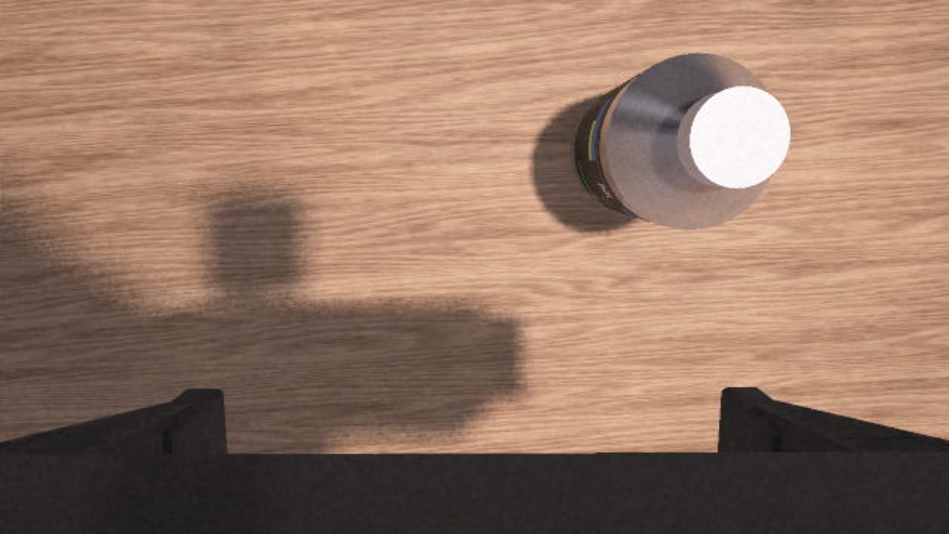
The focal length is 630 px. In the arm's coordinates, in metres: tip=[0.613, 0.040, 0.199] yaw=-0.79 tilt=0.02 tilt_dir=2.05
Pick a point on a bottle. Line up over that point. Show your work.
Bottle: pixel (681, 143)
Where the gripper would land: (477, 276)
Error right in the picture ≈ 0.065 m
Error up in the picture ≈ 0.064 m
Picture right, in the arm's axes = (cos(yaw), sin(yaw)) = (cos(-0.79), sin(-0.79)) = (0.704, -0.710)
Picture up, in the arm's axes = (-sin(yaw), cos(yaw)) = (0.710, 0.704)
Move = error right × picture right + error up × picture up = 0.065 × (0.704, -0.710) + 0.064 × (0.710, 0.704) = (0.091, -0.001) m
New position = tip + move = (0.613, 0.040) + (0.091, -0.001) = (0.704, 0.039) m
Length of the move = √(0.091² + (-0.001)²) = 0.091 m
Lined up before moving (within 0.02 m)? 0.091 ≥ 0.02, so no
